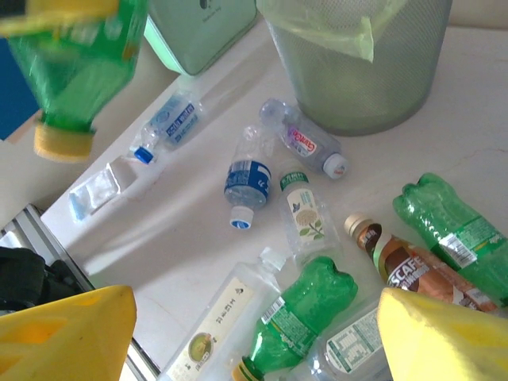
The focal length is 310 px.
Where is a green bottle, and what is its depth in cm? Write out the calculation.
Location: (323, 291)
Opposite edges: (271, 307), (312, 343)
Apparent span = √((312 - 271)² + (343 - 307)²) = 55 px
True span ≈ 5.3 cm
Distance from the camera = focal length × true span / apparent span = 310 × 5.3 / 55 = 29.9 cm
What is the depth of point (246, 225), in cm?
42.9
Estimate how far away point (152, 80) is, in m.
0.772
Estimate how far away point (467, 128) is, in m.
0.423
